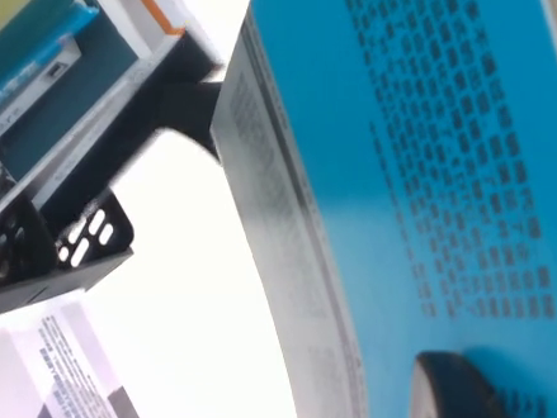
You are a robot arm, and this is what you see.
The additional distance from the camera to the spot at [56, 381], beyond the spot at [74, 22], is 170mm.
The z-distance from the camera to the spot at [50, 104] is 378mm.
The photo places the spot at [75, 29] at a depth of 344mm.
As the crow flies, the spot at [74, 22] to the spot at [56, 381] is 269mm.
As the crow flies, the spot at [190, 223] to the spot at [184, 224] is 13mm.
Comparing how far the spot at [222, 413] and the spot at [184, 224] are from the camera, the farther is the spot at [184, 224].
